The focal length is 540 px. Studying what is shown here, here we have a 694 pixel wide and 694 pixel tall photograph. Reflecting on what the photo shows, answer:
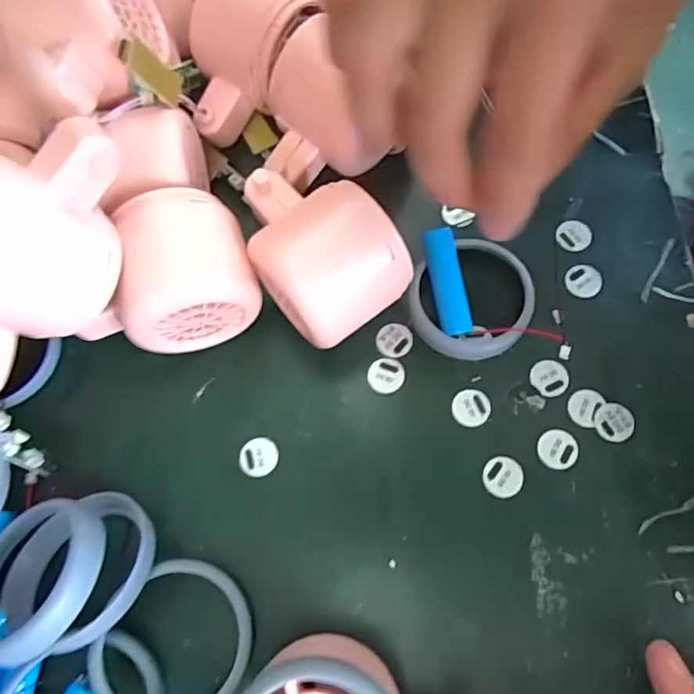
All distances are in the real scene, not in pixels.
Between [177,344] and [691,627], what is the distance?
239 mm

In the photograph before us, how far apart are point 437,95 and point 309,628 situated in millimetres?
195

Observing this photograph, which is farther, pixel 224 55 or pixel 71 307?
pixel 224 55

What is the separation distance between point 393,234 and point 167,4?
17.4 cm

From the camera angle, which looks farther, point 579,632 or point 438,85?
point 579,632

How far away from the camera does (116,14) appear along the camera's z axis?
0.222m

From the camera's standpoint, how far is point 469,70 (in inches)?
5.50

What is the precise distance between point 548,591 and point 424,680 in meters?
0.060

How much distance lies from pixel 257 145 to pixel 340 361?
13.0cm

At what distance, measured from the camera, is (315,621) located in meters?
0.214

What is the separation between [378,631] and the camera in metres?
0.214

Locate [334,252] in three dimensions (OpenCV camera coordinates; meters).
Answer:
(-0.005, -0.037, 0.213)

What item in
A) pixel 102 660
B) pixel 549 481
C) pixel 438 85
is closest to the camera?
pixel 438 85

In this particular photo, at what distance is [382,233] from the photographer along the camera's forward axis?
215 mm

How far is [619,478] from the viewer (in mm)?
229

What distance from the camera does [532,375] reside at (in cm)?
24.6

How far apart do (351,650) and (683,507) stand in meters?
0.148

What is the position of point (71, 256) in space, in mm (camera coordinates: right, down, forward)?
(-101, -33, 198)

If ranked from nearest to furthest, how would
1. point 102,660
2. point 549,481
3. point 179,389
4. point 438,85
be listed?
point 438,85, point 102,660, point 549,481, point 179,389

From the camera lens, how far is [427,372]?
0.250 meters

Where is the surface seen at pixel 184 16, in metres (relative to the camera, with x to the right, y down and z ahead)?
(-0.083, -0.169, 0.276)

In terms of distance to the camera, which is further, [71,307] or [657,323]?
[657,323]

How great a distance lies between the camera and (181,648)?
0.718 feet
